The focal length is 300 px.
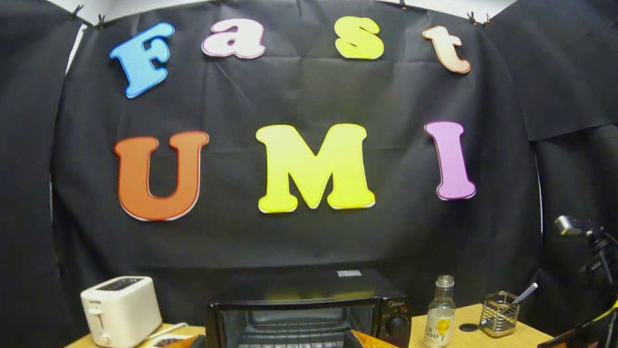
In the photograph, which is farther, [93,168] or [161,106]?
[161,106]

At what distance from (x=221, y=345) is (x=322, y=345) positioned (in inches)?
8.34

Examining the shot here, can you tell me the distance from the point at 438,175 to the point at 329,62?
0.550 meters

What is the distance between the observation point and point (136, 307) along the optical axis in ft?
1.639

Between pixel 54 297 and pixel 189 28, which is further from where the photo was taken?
pixel 189 28

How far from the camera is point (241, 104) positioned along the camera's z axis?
869 millimetres

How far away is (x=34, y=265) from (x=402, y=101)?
4.176 ft

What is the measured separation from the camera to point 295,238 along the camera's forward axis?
773 millimetres

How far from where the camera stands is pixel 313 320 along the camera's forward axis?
59.3cm

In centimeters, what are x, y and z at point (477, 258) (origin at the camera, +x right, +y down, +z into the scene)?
(56.1, 28.8, 79.6)

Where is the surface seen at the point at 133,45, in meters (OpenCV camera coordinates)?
(-0.645, -0.598, 0.868)

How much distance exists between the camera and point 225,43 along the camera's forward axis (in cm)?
92.6

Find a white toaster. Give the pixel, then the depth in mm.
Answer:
(120, 312), 436 mm

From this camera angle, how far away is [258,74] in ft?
2.950

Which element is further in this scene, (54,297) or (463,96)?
(463,96)

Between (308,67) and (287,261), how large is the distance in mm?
705

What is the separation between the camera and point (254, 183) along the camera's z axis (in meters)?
0.803

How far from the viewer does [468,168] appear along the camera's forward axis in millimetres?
844
